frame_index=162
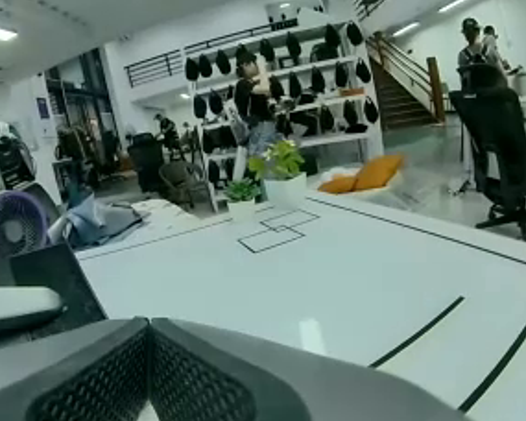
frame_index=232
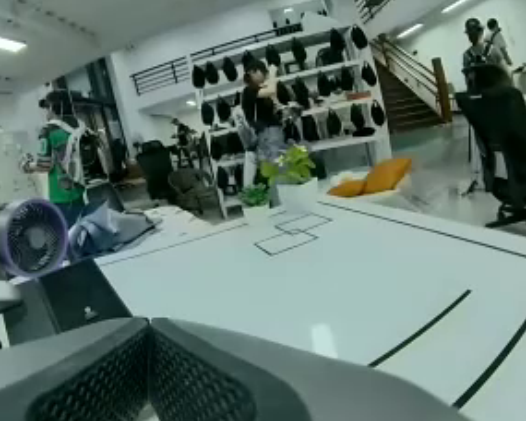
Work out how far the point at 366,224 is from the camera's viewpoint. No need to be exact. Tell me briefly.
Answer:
Depth: 0.5 m.
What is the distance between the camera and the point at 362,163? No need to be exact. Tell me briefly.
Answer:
Roughly 3.6 m from the viewpoint.
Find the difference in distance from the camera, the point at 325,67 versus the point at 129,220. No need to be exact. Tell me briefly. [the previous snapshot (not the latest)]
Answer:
The gap is 1.9 m.
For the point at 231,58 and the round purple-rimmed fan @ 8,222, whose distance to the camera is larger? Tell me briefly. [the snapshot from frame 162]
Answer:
It's the point at 231,58.
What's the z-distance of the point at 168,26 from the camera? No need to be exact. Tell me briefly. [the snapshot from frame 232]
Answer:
The point at 168,26 sits about 3.1 m away.
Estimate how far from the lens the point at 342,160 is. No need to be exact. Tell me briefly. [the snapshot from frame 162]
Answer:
3.5 m.
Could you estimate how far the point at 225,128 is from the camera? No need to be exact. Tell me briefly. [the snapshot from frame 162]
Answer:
Estimated at 2.9 m.
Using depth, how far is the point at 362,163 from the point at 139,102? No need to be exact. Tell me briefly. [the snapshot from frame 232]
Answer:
Around 4.3 m, point to point.
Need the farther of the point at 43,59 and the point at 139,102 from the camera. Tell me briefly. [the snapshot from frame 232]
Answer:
The farther one is the point at 139,102.
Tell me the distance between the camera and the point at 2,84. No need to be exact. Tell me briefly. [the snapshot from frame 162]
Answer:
I'd say 2.8 m.
